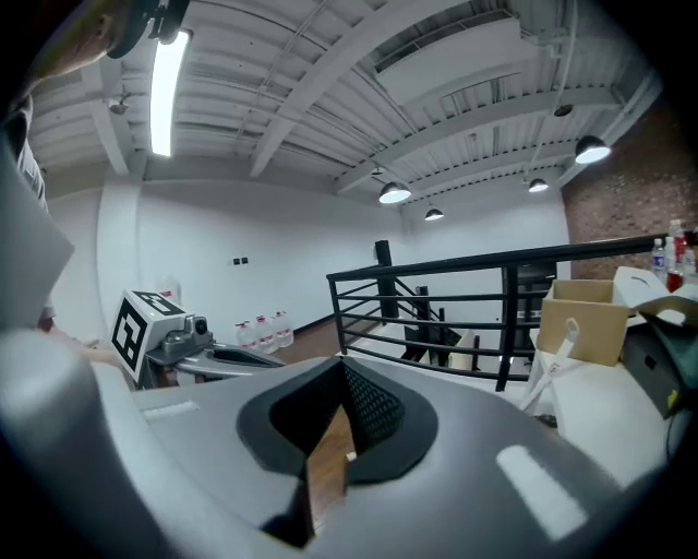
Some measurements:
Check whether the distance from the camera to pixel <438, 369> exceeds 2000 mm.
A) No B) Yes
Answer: A
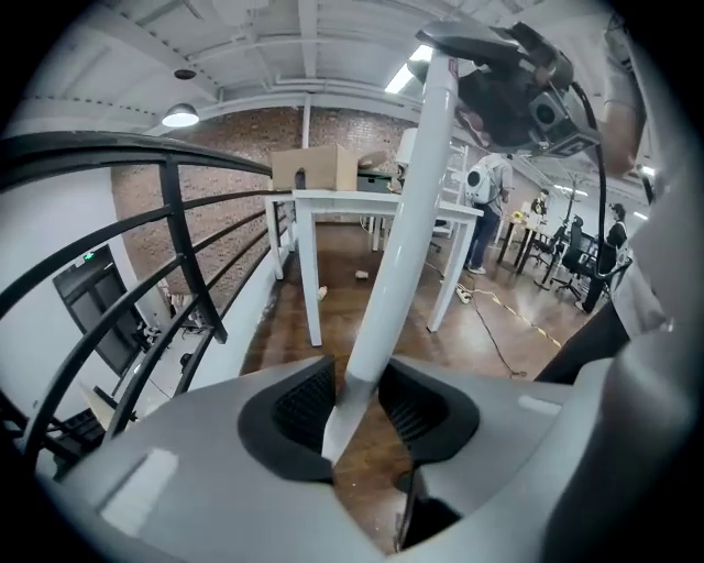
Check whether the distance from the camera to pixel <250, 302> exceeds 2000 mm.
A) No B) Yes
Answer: A
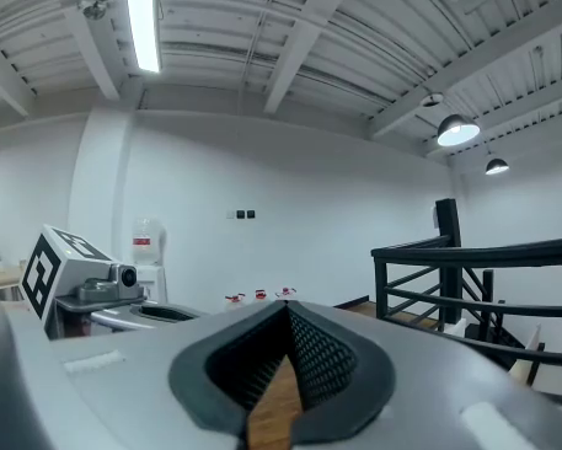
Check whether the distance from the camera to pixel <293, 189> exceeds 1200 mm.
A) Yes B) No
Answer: A
